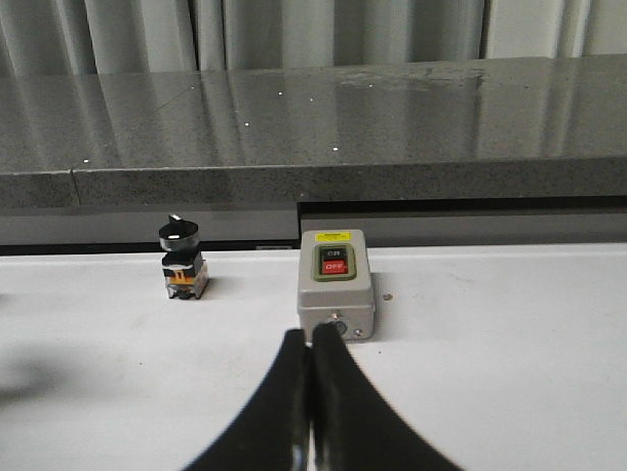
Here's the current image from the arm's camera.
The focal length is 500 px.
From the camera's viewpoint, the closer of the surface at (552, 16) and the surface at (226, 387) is the surface at (226, 387).
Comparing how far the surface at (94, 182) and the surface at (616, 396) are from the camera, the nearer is the surface at (616, 396).
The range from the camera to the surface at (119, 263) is 20.8 inches.
